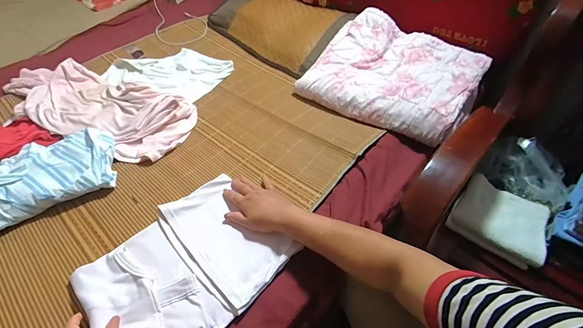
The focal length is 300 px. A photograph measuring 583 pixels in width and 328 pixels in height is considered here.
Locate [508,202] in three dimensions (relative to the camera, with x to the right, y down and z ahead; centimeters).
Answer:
(52.2, 9.3, 71.9)

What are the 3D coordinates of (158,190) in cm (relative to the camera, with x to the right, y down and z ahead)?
(-30.0, 6.0, 67.5)

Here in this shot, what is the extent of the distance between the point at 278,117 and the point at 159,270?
48.2 centimetres

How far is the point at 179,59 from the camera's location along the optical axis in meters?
1.040

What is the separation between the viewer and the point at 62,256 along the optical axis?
1.858 feet

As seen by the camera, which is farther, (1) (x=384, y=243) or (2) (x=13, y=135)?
(2) (x=13, y=135)

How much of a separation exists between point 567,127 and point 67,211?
1.311m

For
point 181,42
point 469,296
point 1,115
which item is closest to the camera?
point 469,296

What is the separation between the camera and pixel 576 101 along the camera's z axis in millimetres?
762

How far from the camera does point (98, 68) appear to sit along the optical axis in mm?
1022

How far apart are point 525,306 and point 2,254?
32.33 inches

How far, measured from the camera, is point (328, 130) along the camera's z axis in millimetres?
766

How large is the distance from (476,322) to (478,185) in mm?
565

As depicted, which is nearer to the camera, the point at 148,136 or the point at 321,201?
the point at 321,201

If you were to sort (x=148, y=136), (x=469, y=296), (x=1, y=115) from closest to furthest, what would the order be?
1. (x=469, y=296)
2. (x=148, y=136)
3. (x=1, y=115)

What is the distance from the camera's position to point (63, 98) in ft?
2.846

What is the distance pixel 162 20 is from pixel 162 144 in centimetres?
78.8

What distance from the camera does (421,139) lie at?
2.365 ft

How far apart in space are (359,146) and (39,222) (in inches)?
27.88

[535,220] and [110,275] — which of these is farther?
[535,220]

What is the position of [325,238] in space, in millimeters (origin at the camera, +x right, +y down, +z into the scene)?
(57, 124, 495)

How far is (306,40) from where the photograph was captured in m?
1.004

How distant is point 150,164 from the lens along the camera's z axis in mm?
725
